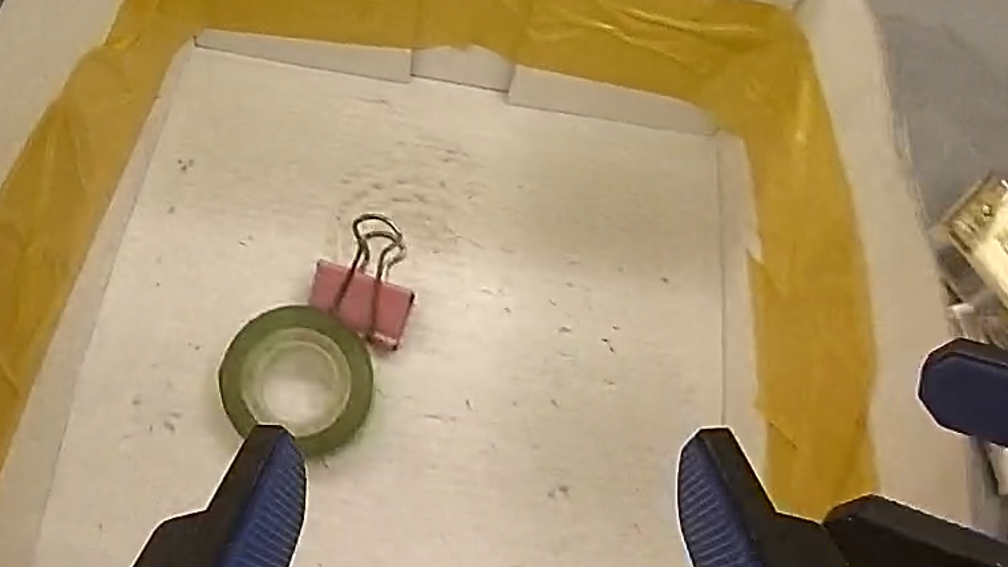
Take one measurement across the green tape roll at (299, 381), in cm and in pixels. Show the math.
True span ≈ 4.8 cm
Opposite edges: (223, 355), (372, 399)
Span in pixels = sqrt((372 - 223)^2 + (399 - 355)^2) = 155 px
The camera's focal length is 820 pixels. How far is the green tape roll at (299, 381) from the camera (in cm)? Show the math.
Distance from the camera = focal length * true span / span in pixels = 820 * 4.8 / 155 = 25.4 cm
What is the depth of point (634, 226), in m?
0.300
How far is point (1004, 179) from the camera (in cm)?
34.7
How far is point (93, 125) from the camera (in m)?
0.226
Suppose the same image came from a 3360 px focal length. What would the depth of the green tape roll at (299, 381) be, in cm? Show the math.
Distance from the camera = focal length * true span / span in pixels = 3360 * 4.8 / 155 = 104.1 cm
